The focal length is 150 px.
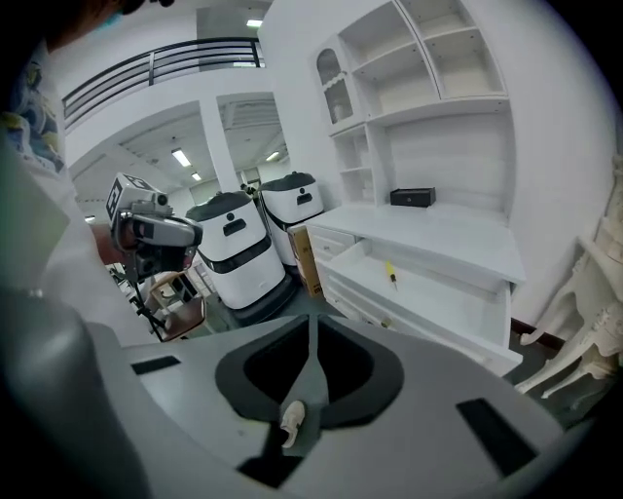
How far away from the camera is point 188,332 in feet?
2.22

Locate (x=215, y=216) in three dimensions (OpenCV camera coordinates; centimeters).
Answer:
(-59.0, -18.3, 79.1)

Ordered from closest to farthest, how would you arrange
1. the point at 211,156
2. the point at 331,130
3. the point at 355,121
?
the point at 355,121 < the point at 331,130 < the point at 211,156

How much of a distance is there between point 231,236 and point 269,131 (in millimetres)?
3354

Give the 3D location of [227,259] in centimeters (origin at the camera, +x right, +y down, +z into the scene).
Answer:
(-55.8, 8.4, 88.1)

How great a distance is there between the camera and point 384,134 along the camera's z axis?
0.70 m

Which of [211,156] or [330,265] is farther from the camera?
[211,156]

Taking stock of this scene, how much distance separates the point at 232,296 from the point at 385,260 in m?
1.02

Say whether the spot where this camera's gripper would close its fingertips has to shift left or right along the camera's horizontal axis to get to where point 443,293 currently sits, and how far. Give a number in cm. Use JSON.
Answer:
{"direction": "right", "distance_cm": 41.1}

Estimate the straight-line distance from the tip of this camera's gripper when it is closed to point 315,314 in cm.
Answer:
111.6

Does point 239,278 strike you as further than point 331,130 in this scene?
Yes

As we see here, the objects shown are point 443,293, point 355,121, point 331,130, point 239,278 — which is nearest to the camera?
point 443,293

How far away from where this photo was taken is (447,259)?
326 millimetres

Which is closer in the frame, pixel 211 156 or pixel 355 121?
pixel 355 121

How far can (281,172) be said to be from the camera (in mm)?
3938

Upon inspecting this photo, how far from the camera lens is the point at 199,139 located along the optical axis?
201.1 cm

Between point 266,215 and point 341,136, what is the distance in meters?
0.91

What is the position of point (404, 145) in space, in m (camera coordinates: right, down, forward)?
(0.535, -0.590, 0.674)

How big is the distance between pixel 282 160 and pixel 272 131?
1.02 metres

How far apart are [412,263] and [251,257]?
946 millimetres

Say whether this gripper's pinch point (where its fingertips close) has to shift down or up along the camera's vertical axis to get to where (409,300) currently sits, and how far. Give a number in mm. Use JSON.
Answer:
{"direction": "down", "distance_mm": 107}

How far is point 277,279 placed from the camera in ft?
3.91

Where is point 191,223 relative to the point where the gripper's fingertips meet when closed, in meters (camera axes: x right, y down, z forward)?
(-0.149, -0.083, 0.049)

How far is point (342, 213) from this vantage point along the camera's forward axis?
2.790 feet

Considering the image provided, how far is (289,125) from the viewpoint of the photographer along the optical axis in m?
1.44

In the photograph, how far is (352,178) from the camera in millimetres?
992

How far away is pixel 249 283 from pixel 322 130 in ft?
4.72
